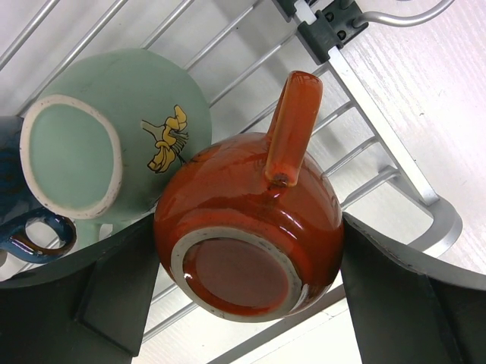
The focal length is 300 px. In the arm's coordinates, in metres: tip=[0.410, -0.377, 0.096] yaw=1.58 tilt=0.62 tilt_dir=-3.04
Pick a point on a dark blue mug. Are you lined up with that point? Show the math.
Dark blue mug: at (20, 210)
Where the gripper would land if it went straight down: (248, 220)
Error right in the picture ≈ -0.115 m
Error up in the picture ≈ 0.006 m
Picture right, in the arm's axes = (cos(yaw), sin(yaw)) = (cos(1.58), sin(1.58)) = (-0.009, 1.000)
Picture up, in the arm's axes = (-sin(yaw), cos(yaw)) = (-1.000, -0.009)
Move = error right * picture right + error up * picture up = -0.115 * (-0.009, 1.000) + 0.006 * (-1.000, -0.009) = (-0.005, -0.115) m
Target = tip + move = (0.410, -0.377) + (-0.005, -0.115) = (0.405, -0.492) m
Length of the move = sqrt((-0.005)^2 + (-0.115)^2) = 0.115 m
Lined up (within 0.02 m)? 0.115 >= 0.02, so no
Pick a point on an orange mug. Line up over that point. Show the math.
Orange mug: at (248, 230)
Where the gripper would land if it went straight down: (248, 220)
Error right in the picture ≈ 0.004 m
Error up in the picture ≈ 0.017 m (as if seen from straight overhead; perspective puts the point's pixel below the landing spot)
Picture right, in the arm's axes = (cos(yaw), sin(yaw)) = (cos(1.58), sin(1.58)) = (-0.009, 1.000)
Picture up, in the arm's axes = (-sin(yaw), cos(yaw)) = (-1.000, -0.009)
Move = error right * picture right + error up * picture up = 0.004 * (-0.009, 1.000) + 0.017 * (-1.000, -0.009) = (-0.017, 0.004) m
Target = tip + move = (0.410, -0.377) + (-0.017, 0.004) = (0.393, -0.373) m
Length of the move = sqrt((-0.017)^2 + 0.004^2) = 0.017 m
Lined up to begin with (within 0.02 m)? 0.017 < 0.02, so yes
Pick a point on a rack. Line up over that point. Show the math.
Rack: at (402, 174)
Where the gripper would land if it went straight down: (248, 220)
Error right in the picture ≈ 0.075 m
Error up in the picture ≈ 0.022 m
Picture right, in the arm's axes = (cos(yaw), sin(yaw)) = (cos(1.58), sin(1.58)) = (-0.009, 1.000)
Picture up, in the arm's axes = (-sin(yaw), cos(yaw)) = (-1.000, -0.009)
Move = error right * picture right + error up * picture up = 0.075 * (-0.009, 1.000) + 0.022 * (-1.000, -0.009) = (-0.023, 0.075) m
Target = tip + move = (0.410, -0.377) + (-0.023, 0.075) = (0.387, -0.302) m
Length of the move = sqrt((-0.023)^2 + 0.075^2) = 0.078 m
Lined up to begin with (within 0.02 m)? 0.078 >= 0.02, so no
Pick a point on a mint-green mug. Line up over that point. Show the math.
Mint-green mug: at (112, 128)
Where the gripper would land if it went straight down: (248, 220)
Error right in the picture ≈ -0.049 m
Error up in the picture ≈ 0.048 m
Picture right, in the arm's axes = (cos(yaw), sin(yaw)) = (cos(1.58), sin(1.58)) = (-0.009, 1.000)
Picture up, in the arm's axes = (-sin(yaw), cos(yaw)) = (-1.000, -0.009)
Move = error right * picture right + error up * picture up = -0.049 * (-0.009, 1.000) + 0.048 * (-1.000, -0.009) = (-0.048, -0.049) m
Target = tip + move = (0.410, -0.377) + (-0.048, -0.049) = (0.362, -0.426) m
Length of the move = sqrt((-0.048)^2 + (-0.049)^2) = 0.069 m
Lined up to begin with (within 0.02 m)? 0.069 >= 0.02, so no
